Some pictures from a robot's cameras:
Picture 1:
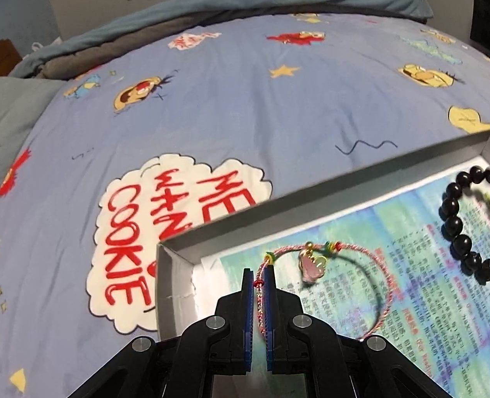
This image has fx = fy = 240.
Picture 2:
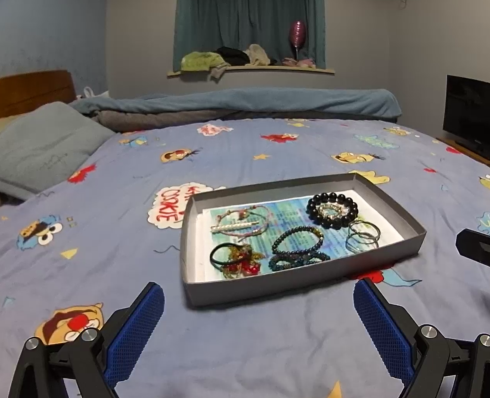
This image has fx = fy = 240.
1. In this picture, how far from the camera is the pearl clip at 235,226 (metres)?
0.337 m
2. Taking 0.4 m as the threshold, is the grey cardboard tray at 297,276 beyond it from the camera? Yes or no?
no
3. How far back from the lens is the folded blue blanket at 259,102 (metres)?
1.127 m
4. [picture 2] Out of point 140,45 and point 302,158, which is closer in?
point 302,158
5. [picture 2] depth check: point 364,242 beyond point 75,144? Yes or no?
no
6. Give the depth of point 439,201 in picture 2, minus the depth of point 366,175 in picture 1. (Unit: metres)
0.220 m
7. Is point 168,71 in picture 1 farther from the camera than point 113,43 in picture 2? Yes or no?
no
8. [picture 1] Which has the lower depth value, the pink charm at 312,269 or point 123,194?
the pink charm at 312,269
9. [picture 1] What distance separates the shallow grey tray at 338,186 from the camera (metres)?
0.131 m
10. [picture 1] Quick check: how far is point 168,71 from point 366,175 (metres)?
0.418 m
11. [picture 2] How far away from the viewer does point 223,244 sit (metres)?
0.304 m
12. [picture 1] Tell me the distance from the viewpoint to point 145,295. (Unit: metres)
0.138 m
